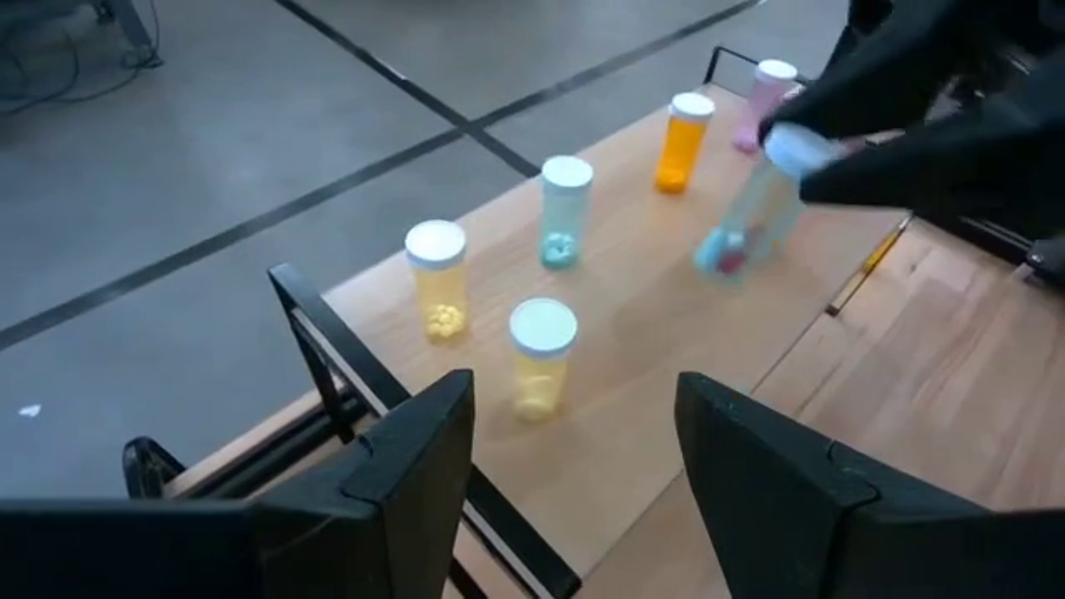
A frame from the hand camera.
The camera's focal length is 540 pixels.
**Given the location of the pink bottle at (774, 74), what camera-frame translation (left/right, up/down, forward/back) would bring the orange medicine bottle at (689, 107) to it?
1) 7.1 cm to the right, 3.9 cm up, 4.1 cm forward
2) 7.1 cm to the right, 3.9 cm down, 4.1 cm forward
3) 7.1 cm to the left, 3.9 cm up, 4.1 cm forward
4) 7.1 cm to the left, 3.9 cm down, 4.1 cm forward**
1) 7.1 cm to the right, 3.9 cm up, 4.1 cm forward

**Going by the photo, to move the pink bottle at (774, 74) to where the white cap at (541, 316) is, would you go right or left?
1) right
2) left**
2) left

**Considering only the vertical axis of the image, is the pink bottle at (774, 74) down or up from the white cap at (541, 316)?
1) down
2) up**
2) up

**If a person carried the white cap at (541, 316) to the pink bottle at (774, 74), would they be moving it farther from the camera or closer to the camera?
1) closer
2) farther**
2) farther

